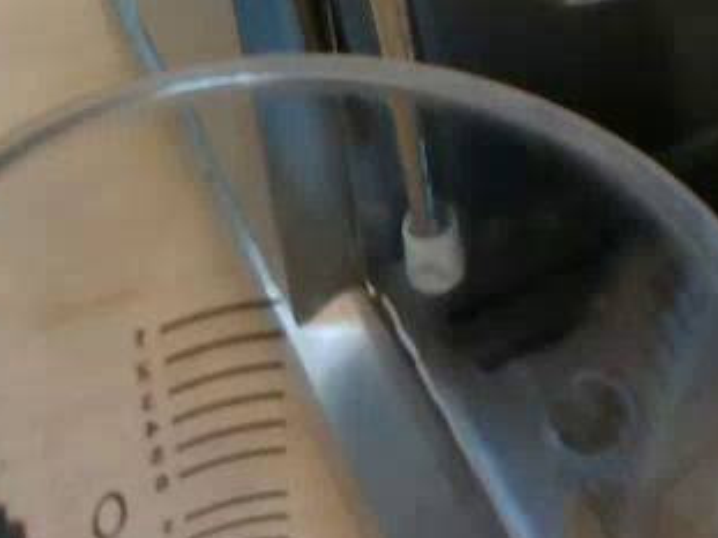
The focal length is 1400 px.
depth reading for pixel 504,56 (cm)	29.3
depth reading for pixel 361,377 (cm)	31.8
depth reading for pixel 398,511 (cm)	21.1
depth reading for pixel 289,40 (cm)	27.0
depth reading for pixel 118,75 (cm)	46.7
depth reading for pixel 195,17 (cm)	31.0
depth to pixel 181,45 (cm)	34.2
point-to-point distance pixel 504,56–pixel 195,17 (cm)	6.9
